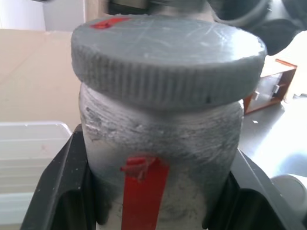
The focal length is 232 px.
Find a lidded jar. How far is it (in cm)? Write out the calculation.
Location: (160, 163)
Edges: (83, 131), (239, 131)
Apparent span = 239 - 83 = 156 px
Physical span ≈ 4.0 cm
Distance = focal length · physical span / apparent span = 232 · 4.0 / 156 = 5.9 cm
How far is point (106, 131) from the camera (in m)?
0.06
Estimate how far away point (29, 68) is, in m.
0.48
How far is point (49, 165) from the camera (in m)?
0.07
